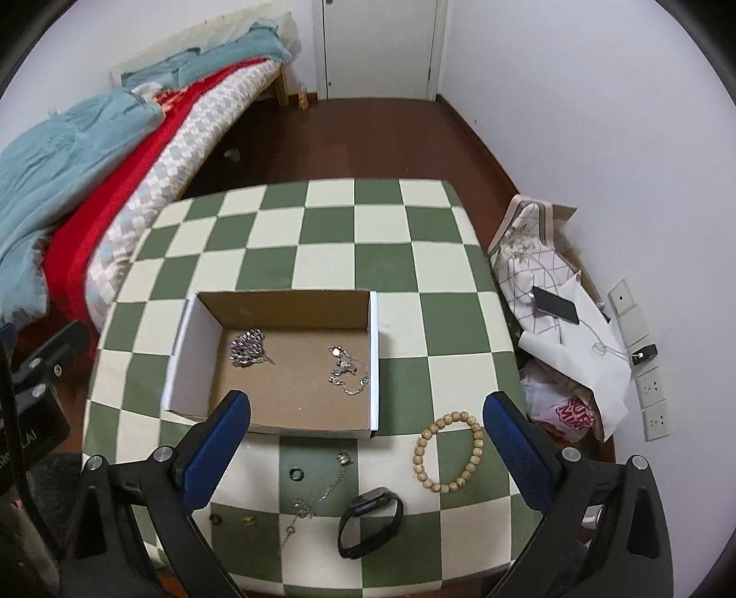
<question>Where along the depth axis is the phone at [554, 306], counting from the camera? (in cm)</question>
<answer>About 60.3 centimeters</answer>
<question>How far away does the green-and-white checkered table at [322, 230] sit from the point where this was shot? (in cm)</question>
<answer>About 38.0 centimeters</answer>
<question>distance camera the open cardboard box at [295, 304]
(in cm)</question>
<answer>About 26.3 centimeters</answer>
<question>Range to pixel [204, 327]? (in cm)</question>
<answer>About 25.9 centimeters</answer>
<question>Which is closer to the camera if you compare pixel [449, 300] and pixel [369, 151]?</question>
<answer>Pixel [449, 300]</answer>
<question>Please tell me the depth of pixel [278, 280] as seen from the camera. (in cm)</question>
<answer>About 33.8 centimeters</answer>
